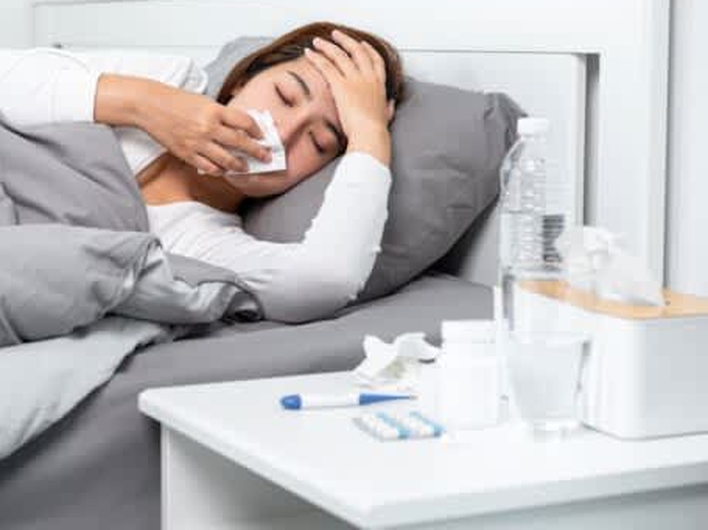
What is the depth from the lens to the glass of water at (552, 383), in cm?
118.3
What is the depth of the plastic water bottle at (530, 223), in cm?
138.6
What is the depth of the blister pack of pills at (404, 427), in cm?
118.0
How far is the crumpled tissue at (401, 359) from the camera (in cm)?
138.9
